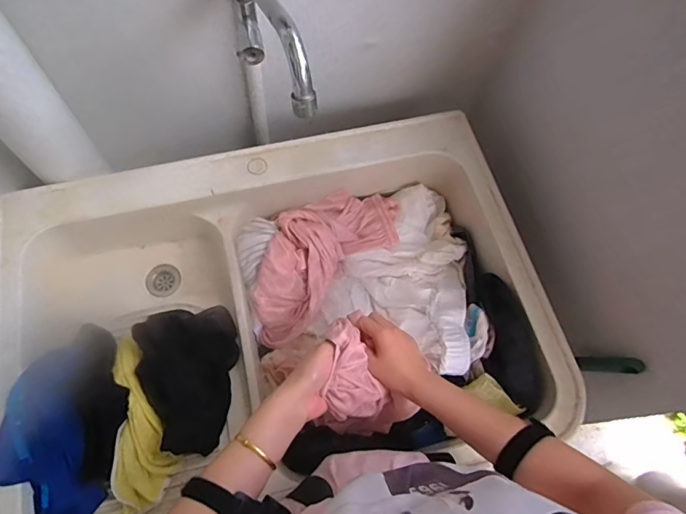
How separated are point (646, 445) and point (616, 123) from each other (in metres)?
0.607

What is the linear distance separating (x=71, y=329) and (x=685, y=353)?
884 mm

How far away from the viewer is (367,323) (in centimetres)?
64.0

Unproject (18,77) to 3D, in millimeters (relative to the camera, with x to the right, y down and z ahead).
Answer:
(-429, -238, 581)

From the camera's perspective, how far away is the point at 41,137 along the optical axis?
666 mm

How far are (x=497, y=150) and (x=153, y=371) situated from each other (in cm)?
72.8

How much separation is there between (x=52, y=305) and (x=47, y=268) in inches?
2.35

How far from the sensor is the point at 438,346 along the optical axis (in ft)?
2.392

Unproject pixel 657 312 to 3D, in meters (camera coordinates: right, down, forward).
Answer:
(0.424, 0.074, 0.639)

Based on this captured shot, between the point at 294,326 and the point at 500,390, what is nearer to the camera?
the point at 500,390

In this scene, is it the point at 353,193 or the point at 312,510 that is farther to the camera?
the point at 353,193

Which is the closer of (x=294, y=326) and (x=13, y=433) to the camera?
(x=13, y=433)

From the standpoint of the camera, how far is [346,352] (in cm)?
54.9

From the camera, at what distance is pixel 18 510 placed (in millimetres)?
575

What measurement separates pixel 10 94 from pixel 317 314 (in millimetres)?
559

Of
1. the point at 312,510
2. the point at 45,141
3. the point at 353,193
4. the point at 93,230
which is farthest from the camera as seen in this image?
the point at 353,193

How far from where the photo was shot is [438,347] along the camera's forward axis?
728mm

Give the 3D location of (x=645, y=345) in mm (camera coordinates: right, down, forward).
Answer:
(426, 125, 666)

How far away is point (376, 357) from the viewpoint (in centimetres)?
61.1

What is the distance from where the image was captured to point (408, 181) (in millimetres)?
901

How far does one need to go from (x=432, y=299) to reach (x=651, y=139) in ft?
1.240

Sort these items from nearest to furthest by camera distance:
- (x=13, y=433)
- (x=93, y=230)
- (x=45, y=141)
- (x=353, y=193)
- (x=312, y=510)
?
(x=312, y=510)
(x=13, y=433)
(x=45, y=141)
(x=93, y=230)
(x=353, y=193)

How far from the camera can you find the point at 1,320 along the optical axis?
661 millimetres
